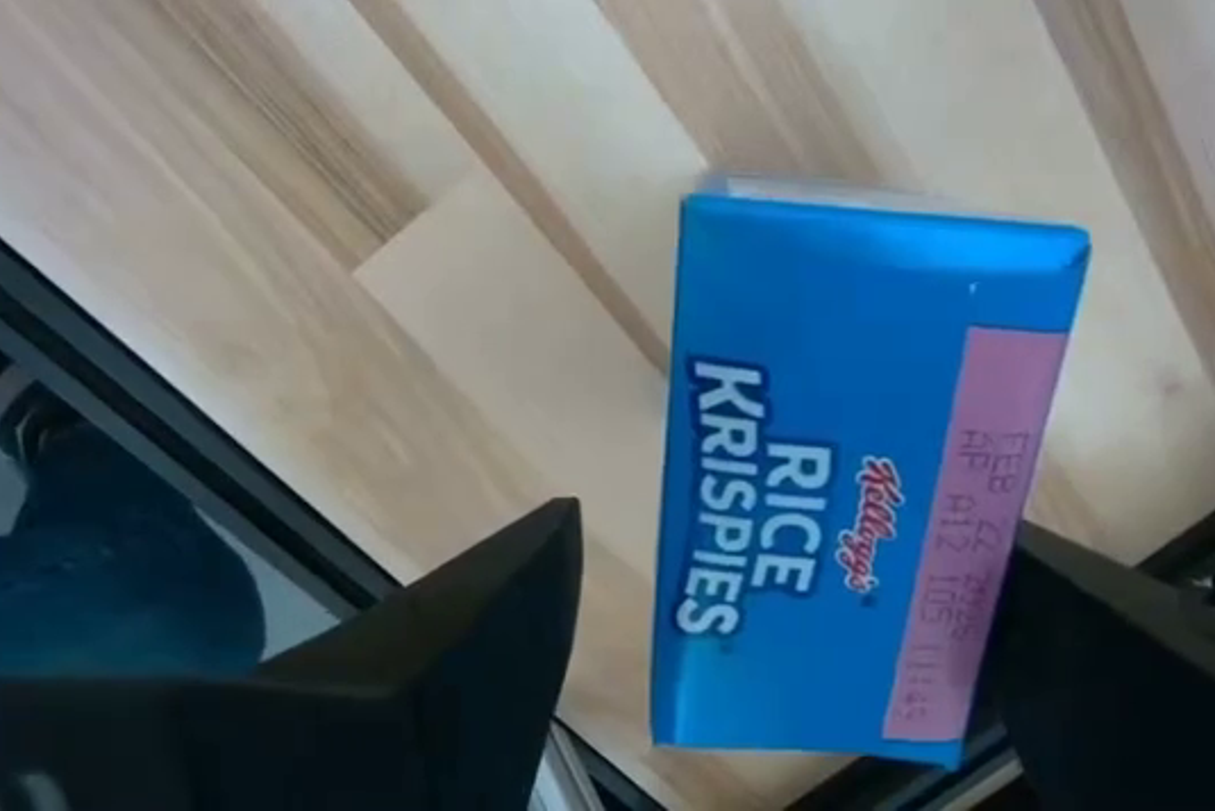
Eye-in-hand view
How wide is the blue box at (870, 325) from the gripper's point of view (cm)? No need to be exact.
The blue box at (870, 325) is roughly 4 cm across.
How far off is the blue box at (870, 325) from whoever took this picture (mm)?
The camera sees the blue box at (870, 325) at a depth of 70 mm.
